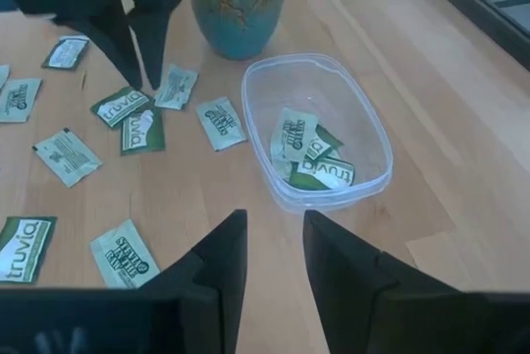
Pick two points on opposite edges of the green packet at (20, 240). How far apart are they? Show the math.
Real size ≈ 4.9 cm
Edges: (5, 282), (29, 217)
Size in the image = √((29 - 5)² + (282 - 217)²) = 69 px
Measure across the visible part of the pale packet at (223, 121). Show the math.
Real size ≈ 3.4 cm
Edges: (204, 129), (237, 116)
Size in the image = √((237 - 204)² + (129 - 116)²) = 35 px
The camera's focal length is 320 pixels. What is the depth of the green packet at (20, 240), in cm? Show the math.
Depth = focal length · real size / size in the image = 320 · 4.9 / 69 = 22.7 cm
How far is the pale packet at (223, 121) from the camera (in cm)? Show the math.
Depth = focal length · real size / size in the image = 320 · 3.4 / 35 = 31.1 cm
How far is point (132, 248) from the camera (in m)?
0.233
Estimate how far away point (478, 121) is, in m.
0.312
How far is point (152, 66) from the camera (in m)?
0.258
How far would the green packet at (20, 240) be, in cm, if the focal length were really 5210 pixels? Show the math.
Depth = focal length · real size / size in the image = 5210 · 4.9 / 69 = 370.0 cm
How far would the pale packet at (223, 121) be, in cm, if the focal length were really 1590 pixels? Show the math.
Depth = focal length · real size / size in the image = 1590 · 3.4 / 35 = 154.5 cm
